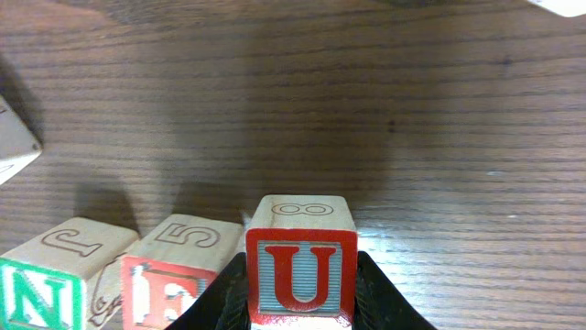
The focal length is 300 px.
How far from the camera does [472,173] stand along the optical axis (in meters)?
0.100

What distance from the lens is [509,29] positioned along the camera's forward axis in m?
0.088

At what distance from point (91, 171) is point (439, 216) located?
0.431 ft

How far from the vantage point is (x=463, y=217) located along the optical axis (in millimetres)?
104

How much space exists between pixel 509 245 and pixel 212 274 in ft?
0.336

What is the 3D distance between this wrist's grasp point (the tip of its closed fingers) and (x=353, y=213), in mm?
30

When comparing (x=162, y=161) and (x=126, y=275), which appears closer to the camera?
(x=126, y=275)

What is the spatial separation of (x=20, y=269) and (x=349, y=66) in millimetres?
121

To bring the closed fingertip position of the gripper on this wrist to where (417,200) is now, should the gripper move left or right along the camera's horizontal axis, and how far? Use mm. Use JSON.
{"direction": "right", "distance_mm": 44}

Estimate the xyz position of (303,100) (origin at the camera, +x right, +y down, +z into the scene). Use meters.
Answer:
(0.003, -0.022, 0.099)

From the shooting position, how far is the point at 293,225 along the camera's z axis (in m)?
0.079

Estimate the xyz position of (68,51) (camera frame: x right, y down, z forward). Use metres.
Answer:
(-0.079, -0.039, 0.102)

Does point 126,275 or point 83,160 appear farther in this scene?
point 83,160

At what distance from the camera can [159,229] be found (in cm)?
10.3

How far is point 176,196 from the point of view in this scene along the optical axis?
113 mm

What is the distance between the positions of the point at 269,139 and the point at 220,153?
0.019 meters

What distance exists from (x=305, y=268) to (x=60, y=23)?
0.373ft

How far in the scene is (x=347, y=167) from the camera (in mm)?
104

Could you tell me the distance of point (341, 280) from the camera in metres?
0.076

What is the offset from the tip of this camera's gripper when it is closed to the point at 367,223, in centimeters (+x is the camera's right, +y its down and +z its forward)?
(2.7, -1.3, 1.3)

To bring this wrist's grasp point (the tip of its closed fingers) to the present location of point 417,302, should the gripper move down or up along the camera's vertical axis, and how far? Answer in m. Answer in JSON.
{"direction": "down", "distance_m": 0.020}

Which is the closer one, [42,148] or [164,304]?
[164,304]

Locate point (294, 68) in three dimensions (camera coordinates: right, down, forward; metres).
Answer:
(0.000, -0.032, 0.097)

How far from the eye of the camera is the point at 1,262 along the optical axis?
92mm
